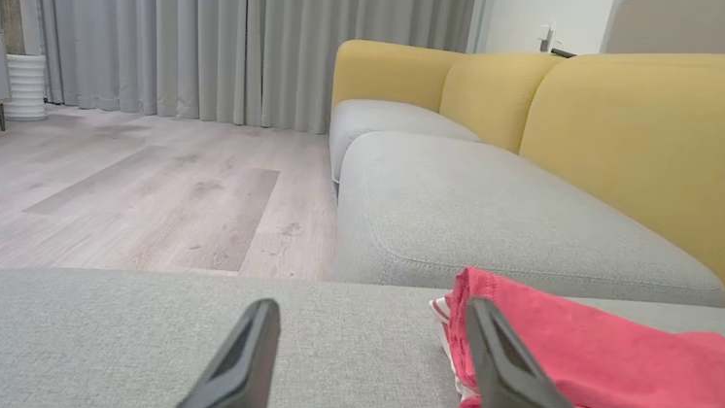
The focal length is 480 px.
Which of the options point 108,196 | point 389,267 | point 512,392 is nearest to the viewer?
point 512,392

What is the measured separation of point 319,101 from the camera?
12.122ft

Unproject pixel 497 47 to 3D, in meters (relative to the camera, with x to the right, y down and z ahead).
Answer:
(0.815, -0.939, 3.017)

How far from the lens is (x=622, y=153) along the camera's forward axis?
109.6 cm

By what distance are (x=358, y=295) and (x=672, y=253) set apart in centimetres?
58.7

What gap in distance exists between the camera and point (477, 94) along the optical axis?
86.08 inches

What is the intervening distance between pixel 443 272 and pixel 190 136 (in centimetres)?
269.6

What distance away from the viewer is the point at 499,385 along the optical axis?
3.03 inches

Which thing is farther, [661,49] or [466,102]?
[466,102]

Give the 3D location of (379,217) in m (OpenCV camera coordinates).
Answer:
(0.027, 0.022, 0.747)

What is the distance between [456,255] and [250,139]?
2670mm

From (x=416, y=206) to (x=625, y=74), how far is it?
75.6 cm

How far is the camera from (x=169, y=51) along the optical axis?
11.524 feet

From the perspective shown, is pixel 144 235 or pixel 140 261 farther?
pixel 144 235

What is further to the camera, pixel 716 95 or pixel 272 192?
pixel 272 192

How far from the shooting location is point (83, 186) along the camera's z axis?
1.795m

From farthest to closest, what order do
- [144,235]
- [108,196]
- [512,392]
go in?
[108,196] → [144,235] → [512,392]

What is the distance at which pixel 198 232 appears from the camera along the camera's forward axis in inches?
58.90

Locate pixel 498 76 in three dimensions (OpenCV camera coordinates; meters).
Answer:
(0.546, -0.507, 1.991)

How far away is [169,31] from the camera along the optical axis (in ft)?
11.424

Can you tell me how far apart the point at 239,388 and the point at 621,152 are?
3.972 ft

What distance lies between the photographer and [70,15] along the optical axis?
3398 mm

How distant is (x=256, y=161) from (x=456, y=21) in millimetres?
1985
